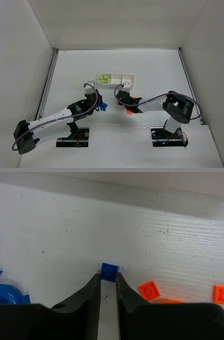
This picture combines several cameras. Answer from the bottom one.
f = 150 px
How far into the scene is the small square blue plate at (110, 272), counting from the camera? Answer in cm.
15.1 cm from the camera.

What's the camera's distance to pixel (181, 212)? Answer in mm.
145 mm.

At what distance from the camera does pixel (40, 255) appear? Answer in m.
Around 0.176 m.

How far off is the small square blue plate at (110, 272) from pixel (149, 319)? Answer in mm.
They're about 120 mm apart.

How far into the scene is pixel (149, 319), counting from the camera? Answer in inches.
Approximately 1.2 in.

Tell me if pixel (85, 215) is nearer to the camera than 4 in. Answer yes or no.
No.

